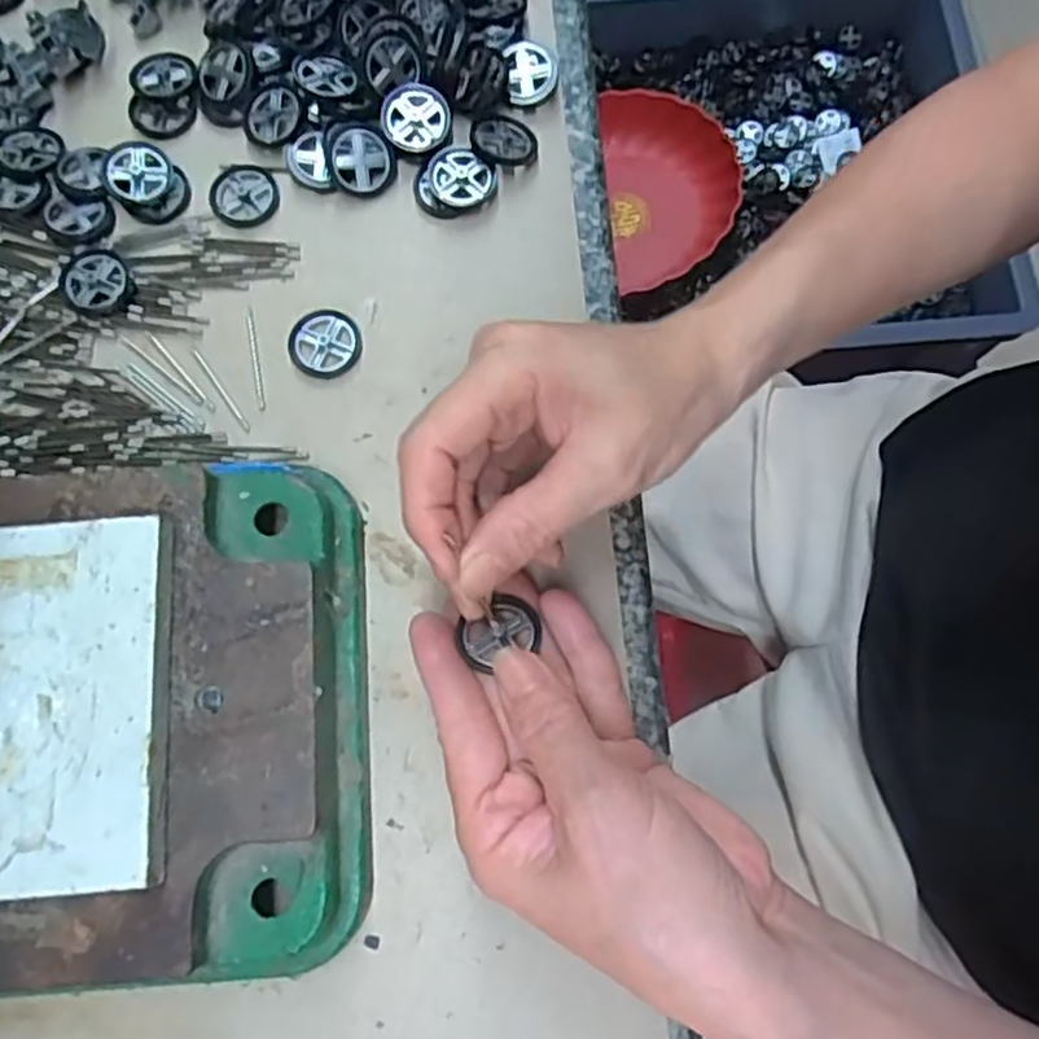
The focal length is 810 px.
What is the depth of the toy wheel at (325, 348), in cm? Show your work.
Endpoints: (287, 344), (363, 344)
True span ≈ 3.0 cm
Span in the image = 363 − 287 = 76 px
Depth = focal length × true span ÷ span in the image = 810 × 3.0 ÷ 76 = 32.0 cm
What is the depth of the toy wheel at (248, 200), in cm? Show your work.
Endpoints: (208, 196), (280, 196)
True span ≈ 2.9 cm
Span in the image = 280 − 208 = 72 px
Depth = focal length × true span ÷ span in the image = 810 × 2.9 ÷ 72 = 32.6 cm
